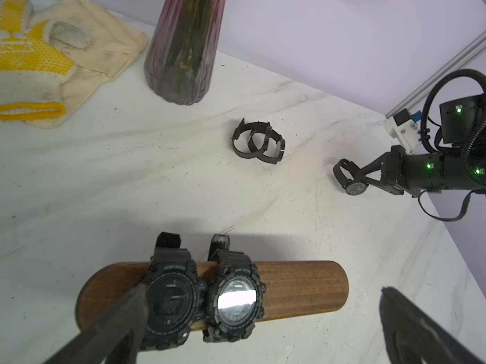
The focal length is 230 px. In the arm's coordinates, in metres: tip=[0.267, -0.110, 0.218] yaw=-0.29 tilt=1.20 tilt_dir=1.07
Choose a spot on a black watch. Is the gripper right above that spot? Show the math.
Black watch: at (176, 289)
Spot straight below the gripper: (194, 330)
Offset right in the image ≈ -0.019 m
Offset up in the image ≈ 0.022 m
Image right, in the arm's axes = (cos(yaw), sin(yaw)) = (cos(-0.29), sin(-0.29)) = (0.958, -0.286)
Image up, in the arm's axes = (-sin(yaw), cos(yaw)) = (0.286, 0.958)
Move = offset right * image right + offset up * image up = -0.019 * (0.958, -0.286) + 0.022 * (0.286, 0.958) = (-0.012, 0.027) m
New position = tip + move = (0.267, -0.110) + (-0.012, 0.027) = (0.255, -0.083) m
Length of the move = sqrt((-0.012)^2 + 0.027^2) = 0.030 m
Lined up (within 0.02 m)? 0.030 >= 0.02, so no
